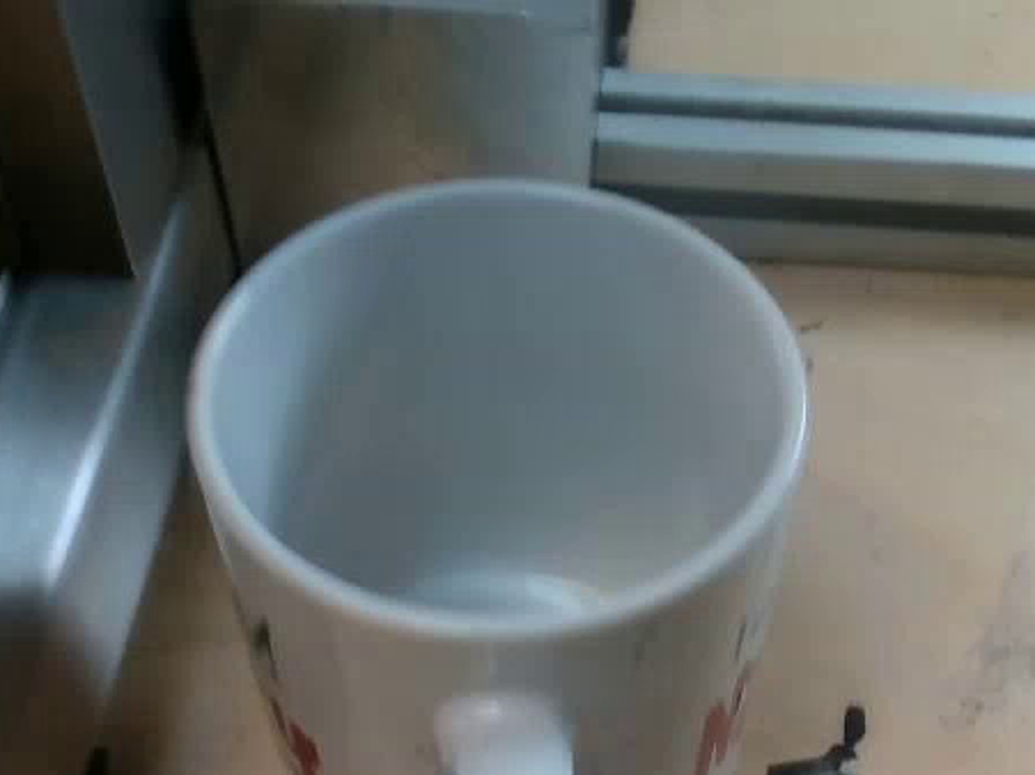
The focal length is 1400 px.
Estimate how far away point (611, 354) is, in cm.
22.0
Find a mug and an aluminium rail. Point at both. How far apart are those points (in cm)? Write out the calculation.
Mug: at (501, 526), depth ~ 26.1 cm
Aluminium rail: at (900, 159), depth ~ 31.8 cm
Difference across the image ~ 12.3 cm
Depth difference = 31.8 - 26.1 = 5.7 cm
Total distance = sqrt(difference across the image**2 + depth difference**2) = sqrt(12.3**2 + 5.7**2) = 13.6 cm
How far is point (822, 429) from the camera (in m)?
0.31
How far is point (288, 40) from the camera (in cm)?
26.7
